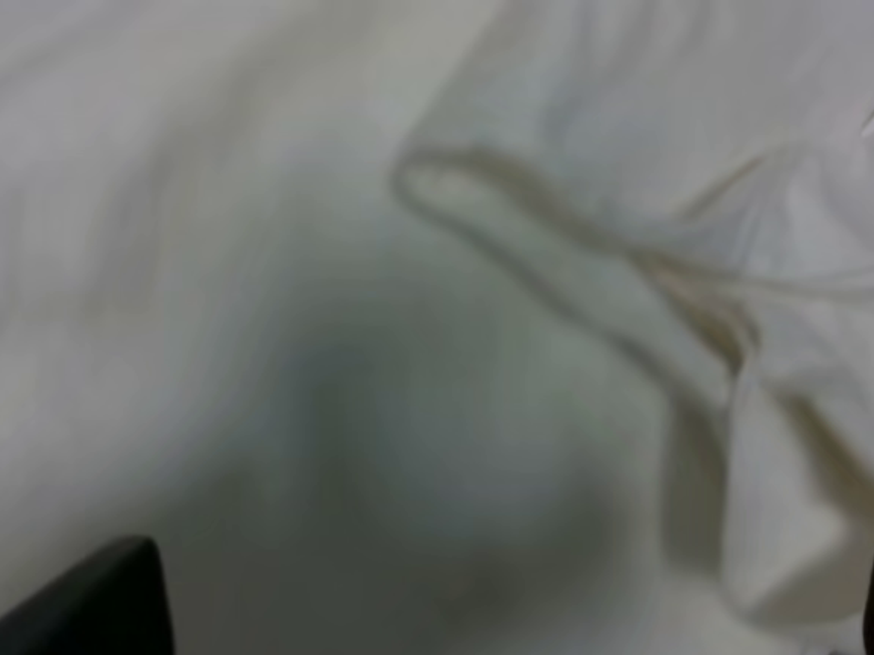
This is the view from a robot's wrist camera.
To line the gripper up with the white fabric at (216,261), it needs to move 6.2 cm to the left.
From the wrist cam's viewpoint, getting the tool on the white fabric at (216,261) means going up.
